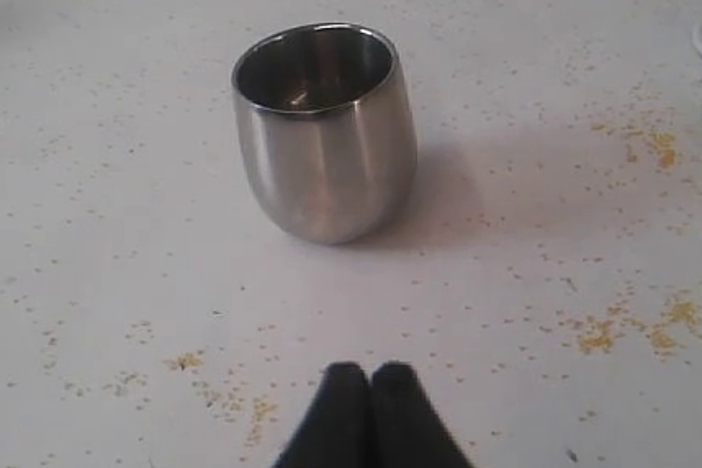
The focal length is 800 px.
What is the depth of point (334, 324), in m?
0.319
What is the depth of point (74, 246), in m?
0.373
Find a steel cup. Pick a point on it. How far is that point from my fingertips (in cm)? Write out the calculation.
Where the fingertips would meet: pixel (368, 422), depth ≈ 12.0 cm
Steel cup: pixel (324, 130), depth ≈ 30.5 cm
Forward = object depth − fingertip depth = 30.5 − 12.0 = 18.5 cm
Right of the fingertips ≈ -1.4 cm
Down from the fingertips ≈ -6.1 cm
Total distance = √(forward² + right² + down²) = √(18.5² + (-1.4)² + (-6.1)²) = 19.5 cm
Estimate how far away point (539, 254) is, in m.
0.334
